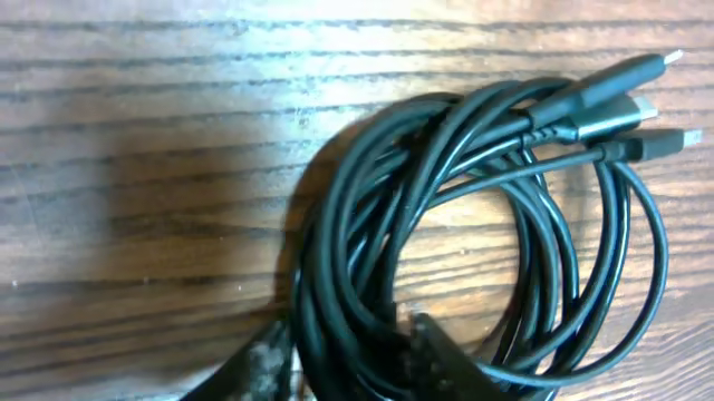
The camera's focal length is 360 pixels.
Question: What's the camera's distance to pixel 163,363?
a) 6 centimetres
b) 2 centimetres
c) 9 centimetres
d) 4 centimetres
Answer: c)

Question: Estimate how far from the lens pixel 336,152 is.
a) 6 centimetres
b) 10 centimetres
Answer: b)

Question: Camera distance of pixel 601,297?
a) 12 centimetres
b) 18 centimetres
Answer: a)

Question: Compare the depth of pixel 551,315 and pixel 203,70. Which is farther?
a) pixel 203,70
b) pixel 551,315
Answer: b)

